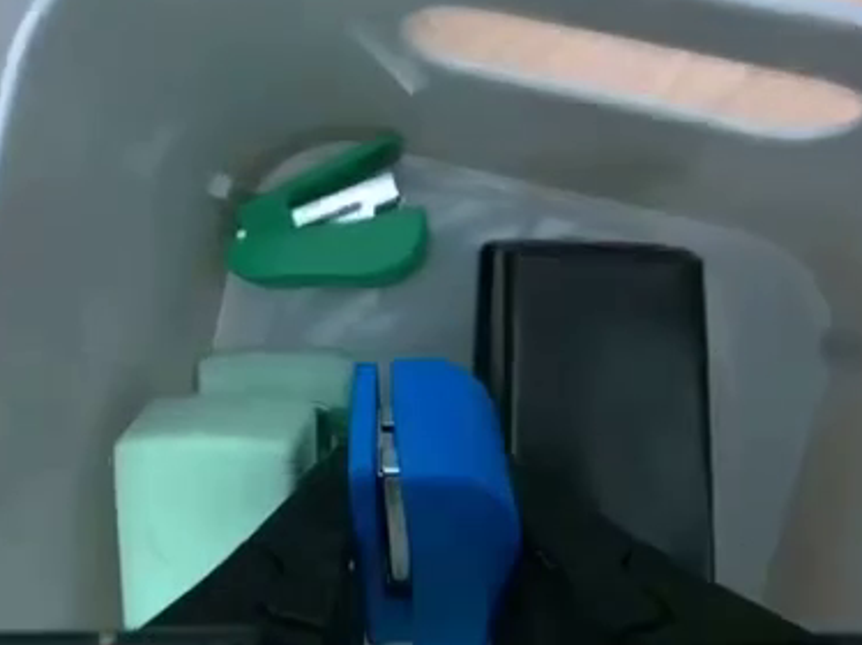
Prompt: narrower than 0.011 m, the green stapler remover located at (321, 243)? True or false?
Response: false

Prompt: What length does the green stapler remover located at (321, 243) have? Reply in plain English.
Response: It's 0.035 m long.

Prompt: Looking at this photo, what's the depth of the green stapler remover located at (321, 243)? Reply in plain English.
Response: Close to 0.140 m.

Prompt: Of the blue stapler remover located at (422, 505) and the black stapler located at (593, 401), which sits deeper in the scene? Reply in plain English.
Response: The black stapler is further.

Prompt: Depth estimate for the pale green stapler located at (215, 484), please. Reply in plain English.
Response: 0.105 m, roughly.

Prompt: Estimate depth: the grey bin located at (63, 194). Reply in plain English.
Response: 0.096 m, roughly.

